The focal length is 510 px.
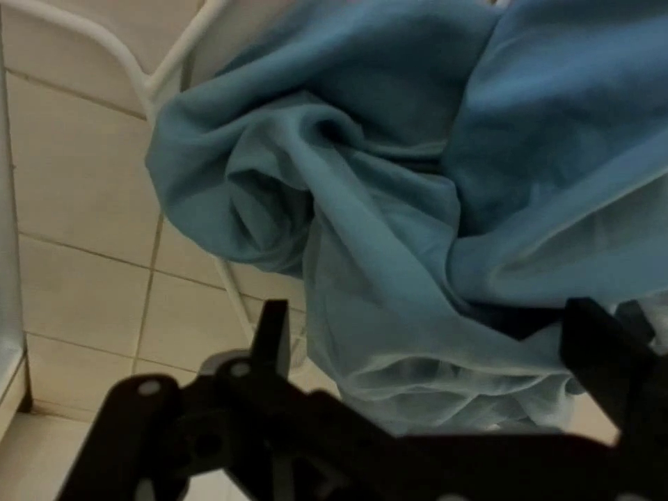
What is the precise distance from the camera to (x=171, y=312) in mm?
366

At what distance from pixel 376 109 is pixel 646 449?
0.144 m

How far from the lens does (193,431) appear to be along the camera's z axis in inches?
4.35

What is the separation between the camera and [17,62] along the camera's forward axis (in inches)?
9.39

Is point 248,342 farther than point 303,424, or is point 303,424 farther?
point 248,342

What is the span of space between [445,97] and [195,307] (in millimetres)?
240

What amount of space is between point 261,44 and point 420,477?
0.615 feet

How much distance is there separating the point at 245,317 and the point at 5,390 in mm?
202

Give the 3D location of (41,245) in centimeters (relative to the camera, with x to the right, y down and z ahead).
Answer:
(-18.6, -0.3, 32.5)

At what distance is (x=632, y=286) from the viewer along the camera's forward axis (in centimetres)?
15.1

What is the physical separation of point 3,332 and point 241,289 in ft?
0.673

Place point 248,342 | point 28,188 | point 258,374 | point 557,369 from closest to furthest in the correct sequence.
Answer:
1. point 258,374
2. point 557,369
3. point 28,188
4. point 248,342

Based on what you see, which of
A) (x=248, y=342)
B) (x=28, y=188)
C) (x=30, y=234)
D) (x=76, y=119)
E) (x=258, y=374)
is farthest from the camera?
(x=248, y=342)

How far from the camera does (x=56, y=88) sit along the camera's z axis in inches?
9.71

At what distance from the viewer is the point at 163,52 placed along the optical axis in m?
0.230

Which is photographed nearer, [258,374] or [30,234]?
[258,374]

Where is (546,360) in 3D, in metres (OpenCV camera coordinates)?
(0.067, 0.035, 0.160)

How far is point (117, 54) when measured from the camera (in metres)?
0.229

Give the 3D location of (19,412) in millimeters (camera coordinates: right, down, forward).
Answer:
(-298, 154, 483)

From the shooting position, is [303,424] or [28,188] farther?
[28,188]

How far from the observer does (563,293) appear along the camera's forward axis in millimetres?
156

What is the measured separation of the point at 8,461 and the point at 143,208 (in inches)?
12.87

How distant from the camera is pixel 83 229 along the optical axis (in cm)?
31.3
